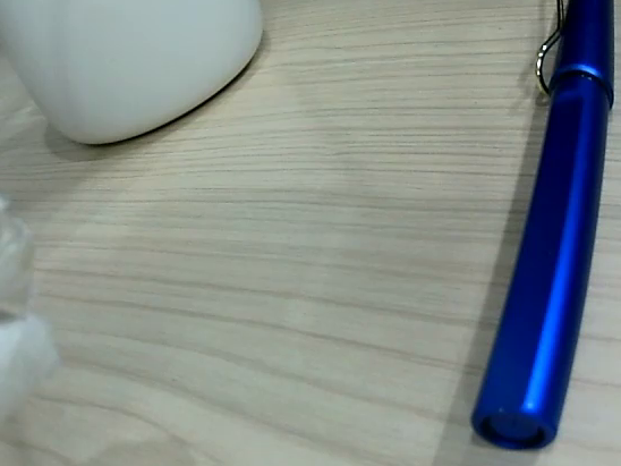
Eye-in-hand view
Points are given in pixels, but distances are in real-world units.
| the spot at pixel (73,257) → the spot at pixel (525,112) length | 4 in |
| true distance the spot at pixel (350,412) to the spot at pixel (120,324) | 2 in |
| depth to the spot at pixel (120,324) | 5 in |
| depth gap the spot at pixel (525,112) vs the spot at pixel (579,273) | 2 in |
| point-to-point distance the spot at pixel (579,273)–the spot at pixel (16,92) | 12 in |
